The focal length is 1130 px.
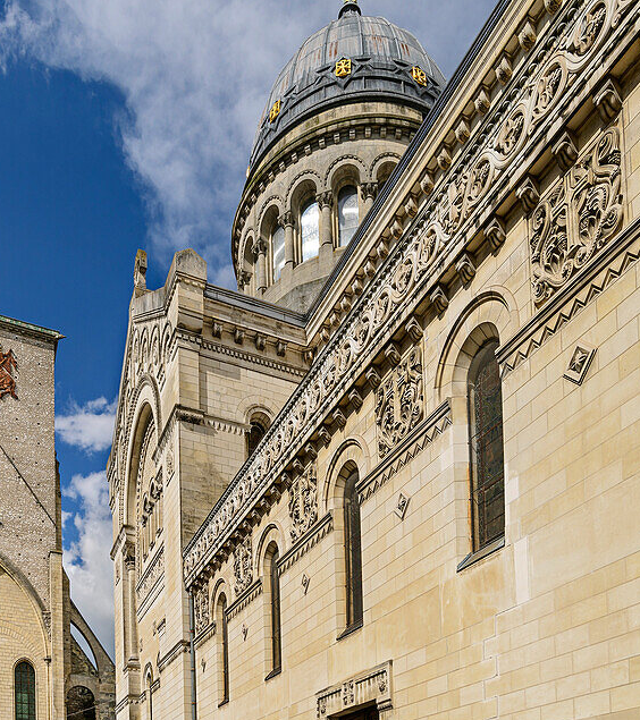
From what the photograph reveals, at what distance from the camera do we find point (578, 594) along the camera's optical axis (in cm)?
982

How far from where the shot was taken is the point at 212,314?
31.5 meters

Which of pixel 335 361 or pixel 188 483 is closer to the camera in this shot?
pixel 335 361

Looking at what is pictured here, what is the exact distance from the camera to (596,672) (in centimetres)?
945

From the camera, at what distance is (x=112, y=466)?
140 feet

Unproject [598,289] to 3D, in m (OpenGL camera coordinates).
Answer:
(2.40, 0.61, -9.85)

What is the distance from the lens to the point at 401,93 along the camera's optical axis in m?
44.2

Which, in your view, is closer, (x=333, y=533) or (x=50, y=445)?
(x=333, y=533)

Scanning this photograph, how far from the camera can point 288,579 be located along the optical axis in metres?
20.0

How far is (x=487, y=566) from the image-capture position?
11.7m

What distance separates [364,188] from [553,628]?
32308mm

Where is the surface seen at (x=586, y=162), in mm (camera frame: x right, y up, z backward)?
(2399, 1786, -10220)

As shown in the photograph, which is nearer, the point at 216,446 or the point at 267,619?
the point at 267,619

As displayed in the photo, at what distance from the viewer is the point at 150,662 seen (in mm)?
34403

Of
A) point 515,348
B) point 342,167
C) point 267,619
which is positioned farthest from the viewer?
point 342,167

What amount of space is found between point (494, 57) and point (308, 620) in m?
9.26

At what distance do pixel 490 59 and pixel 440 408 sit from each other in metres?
5.34

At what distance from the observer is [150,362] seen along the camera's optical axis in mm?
34765

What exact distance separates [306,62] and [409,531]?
1439 inches

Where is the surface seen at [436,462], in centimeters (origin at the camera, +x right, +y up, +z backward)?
(134, -118, -1320)

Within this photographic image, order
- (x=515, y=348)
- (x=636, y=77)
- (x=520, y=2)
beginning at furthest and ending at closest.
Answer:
(x=520, y=2) > (x=515, y=348) > (x=636, y=77)

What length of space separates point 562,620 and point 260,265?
34892mm

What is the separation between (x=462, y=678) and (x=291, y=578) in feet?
26.1
